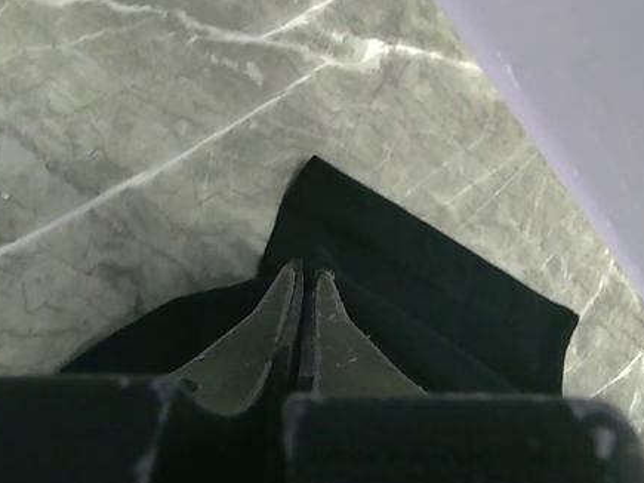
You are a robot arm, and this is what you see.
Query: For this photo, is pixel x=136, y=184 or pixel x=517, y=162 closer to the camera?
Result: pixel x=136, y=184
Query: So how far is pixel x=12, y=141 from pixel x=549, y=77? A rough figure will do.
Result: approximately 23 centimeters
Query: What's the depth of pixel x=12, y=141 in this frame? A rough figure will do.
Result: approximately 17 centimeters
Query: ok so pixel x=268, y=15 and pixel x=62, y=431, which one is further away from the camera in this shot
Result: pixel x=268, y=15
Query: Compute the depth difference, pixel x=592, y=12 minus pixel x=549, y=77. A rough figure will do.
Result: approximately -4 centimeters
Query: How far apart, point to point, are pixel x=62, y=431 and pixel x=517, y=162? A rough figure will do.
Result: approximately 29 centimeters
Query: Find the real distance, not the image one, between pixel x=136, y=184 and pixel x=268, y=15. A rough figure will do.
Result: approximately 8 centimeters
